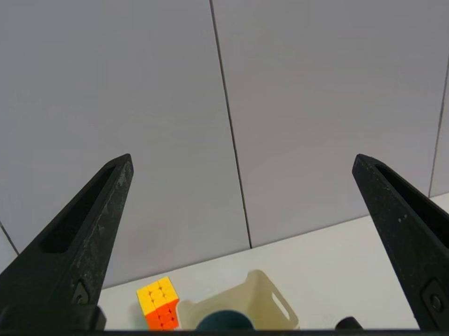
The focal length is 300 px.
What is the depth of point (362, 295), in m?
0.464
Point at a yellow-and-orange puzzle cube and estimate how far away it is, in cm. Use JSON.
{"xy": [158, 304], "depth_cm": 45.2}
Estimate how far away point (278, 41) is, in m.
0.449
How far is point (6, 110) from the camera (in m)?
0.418
